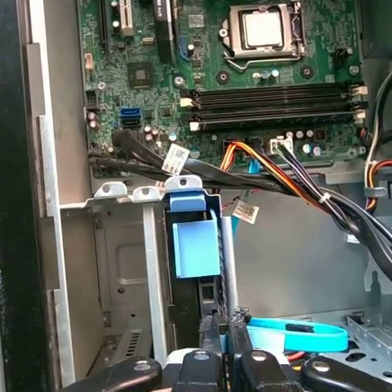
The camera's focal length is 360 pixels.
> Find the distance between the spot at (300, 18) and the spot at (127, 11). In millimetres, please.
150 millimetres
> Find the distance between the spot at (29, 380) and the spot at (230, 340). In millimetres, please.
86 millimetres
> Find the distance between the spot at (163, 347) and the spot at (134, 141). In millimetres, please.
139 millimetres
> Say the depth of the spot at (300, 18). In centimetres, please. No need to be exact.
31 centimetres
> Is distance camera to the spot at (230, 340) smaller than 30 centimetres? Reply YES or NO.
YES
